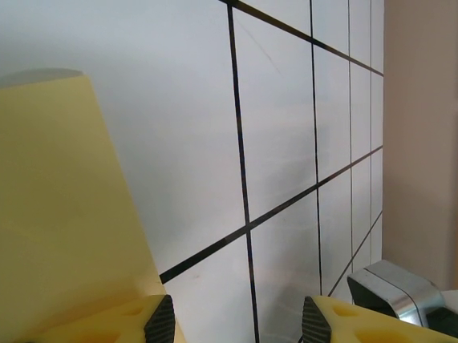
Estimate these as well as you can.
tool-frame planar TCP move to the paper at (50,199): 43 mm to the left, 39 mm up
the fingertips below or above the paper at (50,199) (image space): Below
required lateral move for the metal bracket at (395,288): Right
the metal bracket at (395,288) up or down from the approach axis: Down
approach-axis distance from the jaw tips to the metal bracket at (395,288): 39 mm
